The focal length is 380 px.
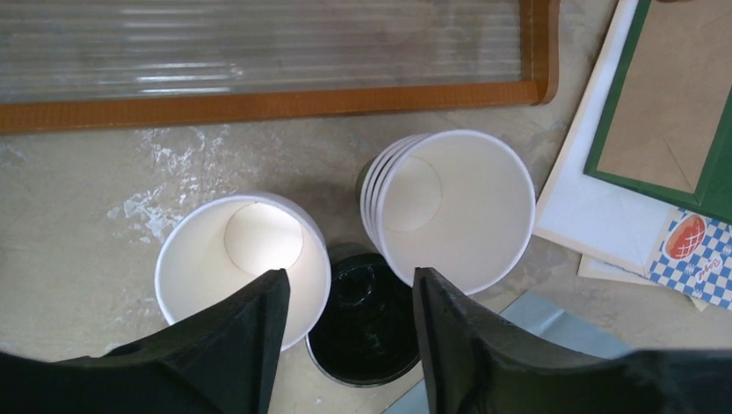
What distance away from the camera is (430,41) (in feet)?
1.119

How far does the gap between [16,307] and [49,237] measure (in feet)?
0.209

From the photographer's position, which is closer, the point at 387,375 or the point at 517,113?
the point at 387,375

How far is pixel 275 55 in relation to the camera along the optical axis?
1.046 ft

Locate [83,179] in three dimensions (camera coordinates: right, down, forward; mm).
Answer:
(-229, -22, 306)

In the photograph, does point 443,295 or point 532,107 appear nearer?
point 443,295

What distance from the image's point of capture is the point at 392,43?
0.335m

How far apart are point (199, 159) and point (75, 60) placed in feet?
0.377

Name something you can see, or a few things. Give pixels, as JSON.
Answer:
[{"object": "black cup", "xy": [363, 318]}]

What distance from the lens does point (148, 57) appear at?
30.2 centimetres

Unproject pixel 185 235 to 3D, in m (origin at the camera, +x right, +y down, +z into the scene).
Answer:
(-0.094, 0.015, 0.197)

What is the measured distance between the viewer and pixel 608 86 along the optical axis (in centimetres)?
36.7

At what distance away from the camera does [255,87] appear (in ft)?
1.046

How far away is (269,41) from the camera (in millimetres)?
317

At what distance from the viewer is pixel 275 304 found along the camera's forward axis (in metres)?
0.123

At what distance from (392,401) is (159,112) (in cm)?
34.1

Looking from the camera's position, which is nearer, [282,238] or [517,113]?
[282,238]

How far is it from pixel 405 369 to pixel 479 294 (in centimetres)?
15.6
